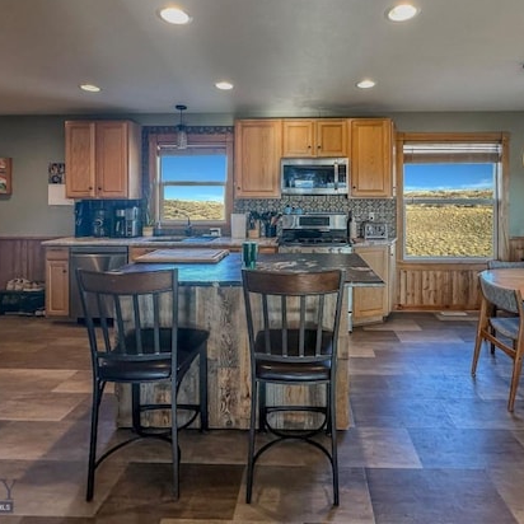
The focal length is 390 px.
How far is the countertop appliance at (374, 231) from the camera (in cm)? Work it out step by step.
Opposite edges: (363, 230), (388, 230)
True size ≈ 30.7 cm
Size in the image = 388 - 363 = 25 px
Depth = focal length * true size / size in the image = 390 * 30.7 / 25 = 478.9 cm
